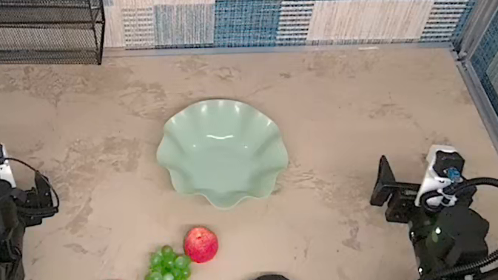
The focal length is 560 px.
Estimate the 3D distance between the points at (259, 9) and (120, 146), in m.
0.42
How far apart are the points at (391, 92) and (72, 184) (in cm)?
67.1
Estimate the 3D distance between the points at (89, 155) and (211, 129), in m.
0.24
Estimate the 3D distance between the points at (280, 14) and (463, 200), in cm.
55.7
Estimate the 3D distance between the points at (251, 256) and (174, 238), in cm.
13.2
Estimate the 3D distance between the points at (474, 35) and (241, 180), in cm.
64.7
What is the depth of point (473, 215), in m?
0.72
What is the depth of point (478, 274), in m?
0.69
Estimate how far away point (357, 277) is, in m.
0.91
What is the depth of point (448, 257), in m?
0.71
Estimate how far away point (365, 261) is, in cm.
94.4
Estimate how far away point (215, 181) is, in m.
1.02
